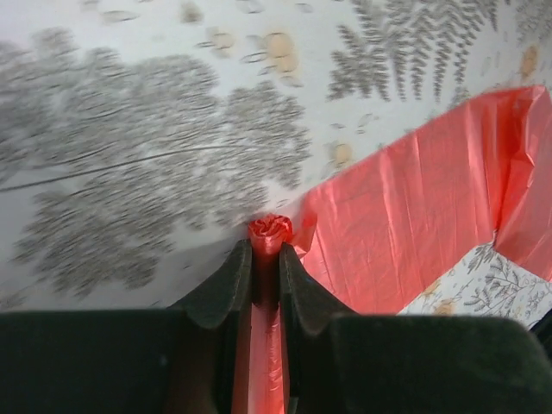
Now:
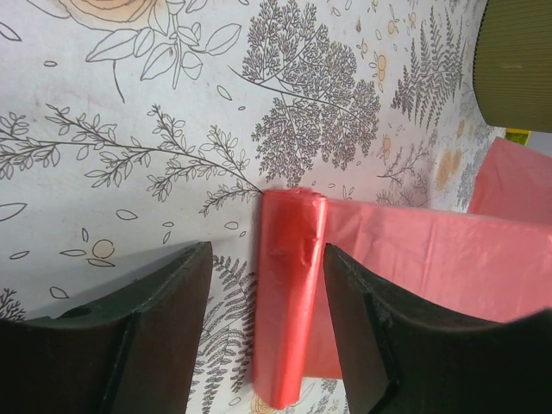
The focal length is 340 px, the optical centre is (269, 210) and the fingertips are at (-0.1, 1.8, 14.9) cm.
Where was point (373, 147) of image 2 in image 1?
[308, 171]
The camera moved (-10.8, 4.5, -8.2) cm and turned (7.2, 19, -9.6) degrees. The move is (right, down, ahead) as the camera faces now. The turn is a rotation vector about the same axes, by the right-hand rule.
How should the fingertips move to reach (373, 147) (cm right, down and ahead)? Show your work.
In image 1: (308, 171)
Lens distortion: small
Corrected for the turn = (308, 171) rotated by (-7.2, -19, 9.6) degrees = (197, 211)
Shift in x = 197 - 373 = -176 px
Pixels from centre = 197 - 269 = -72 px
Depth = (focal length × move right - pixels from centre × move ahead) / shift = (340 × (-10.8) - (-72) × (-8.2)) / (-176) = (-3672 - 590.4) / (-176) = -4262.4 / (-176) = 24.2 cm
Right of the camera = (x - centre x) × depth / focal length = (373 - 269) × 24.2 / 340 = 7.4 cm
Down from the camera = (y - centre y) × depth / focal length = (147 - 210) × 24.2 / 340 = -4.5 cm
From the fingertips = (right, down, depth) - fingertips = (7.4, -4.5, 24.2) - (-0.1, 1.8, 14.9) = (7.5, -6.3, 9.3) cm
Between the fingers? no
